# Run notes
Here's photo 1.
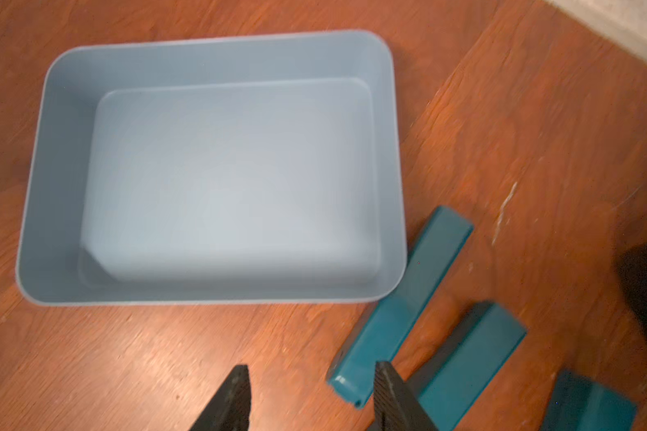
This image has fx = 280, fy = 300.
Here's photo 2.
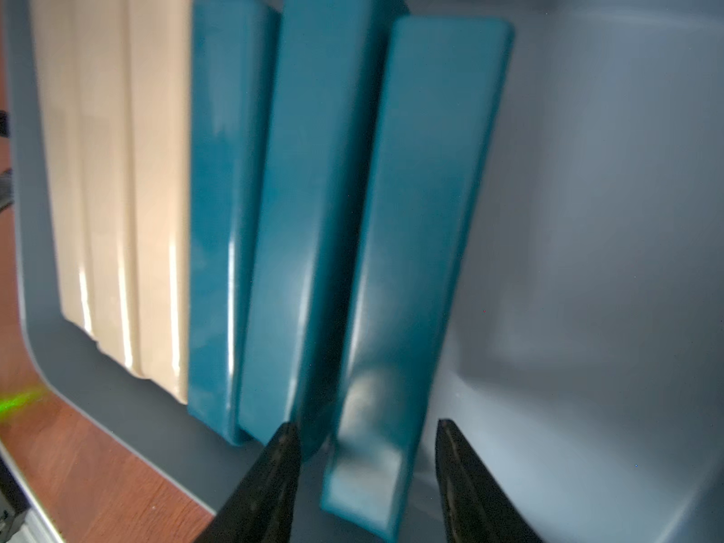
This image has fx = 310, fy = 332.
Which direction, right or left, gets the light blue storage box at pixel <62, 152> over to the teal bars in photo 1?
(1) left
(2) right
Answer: (2) right
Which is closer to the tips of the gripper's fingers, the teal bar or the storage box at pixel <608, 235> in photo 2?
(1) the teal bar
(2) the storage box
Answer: (1) the teal bar
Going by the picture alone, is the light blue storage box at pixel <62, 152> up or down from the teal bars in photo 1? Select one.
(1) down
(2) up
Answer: (2) up
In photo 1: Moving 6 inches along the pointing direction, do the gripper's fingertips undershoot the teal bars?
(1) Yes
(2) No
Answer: (2) No
